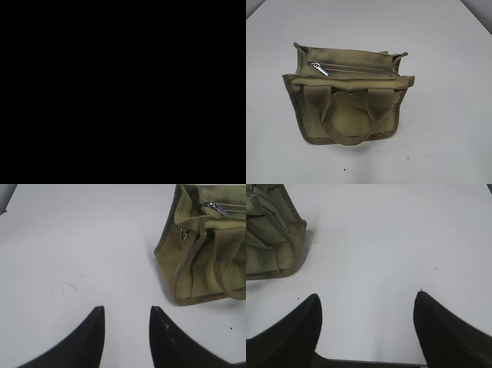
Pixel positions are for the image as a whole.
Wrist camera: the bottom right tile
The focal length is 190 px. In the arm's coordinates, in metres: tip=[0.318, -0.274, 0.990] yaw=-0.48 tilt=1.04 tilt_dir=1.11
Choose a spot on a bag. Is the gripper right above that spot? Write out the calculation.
Bag: at (272, 241)
Going straight down, the gripper lands at: (369, 365)
Gap right in the image ≈ -0.192 m
Gap up in the image ≈ 0.222 m
Image right, in the arm's axes = (cos(yaw), sin(yaw)) = (cos(-0.48), sin(-0.48)) = (0.887, -0.462)
Image up, in the arm's axes = (-sin(yaw), cos(yaw)) = (0.462, 0.887)
Move = gap right * image right + gap up * image up = -0.192 * (0.887, -0.462) + 0.222 * (0.462, 0.887) = (-0.068, 0.286) m
Target = tip + move = (0.318, -0.274) + (-0.068, 0.286) = (0.250, 0.012) m
Length of the move = sqrt((-0.068)^2 + 0.286^2) = 0.294 m
Lined up (within 0.02 m)? 0.294 >= 0.02, so no
